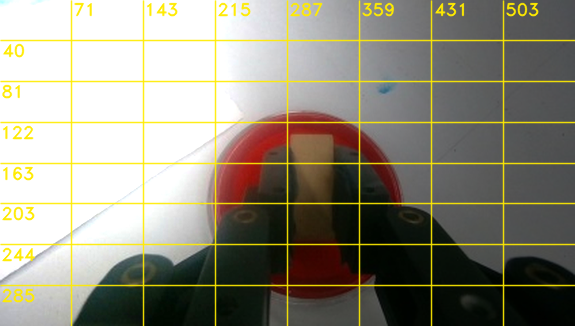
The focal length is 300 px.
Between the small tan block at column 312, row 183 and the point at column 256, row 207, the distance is 25 mm.
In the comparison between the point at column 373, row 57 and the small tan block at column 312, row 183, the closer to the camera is the small tan block at column 312, row 183.
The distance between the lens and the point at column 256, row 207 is 77 mm.
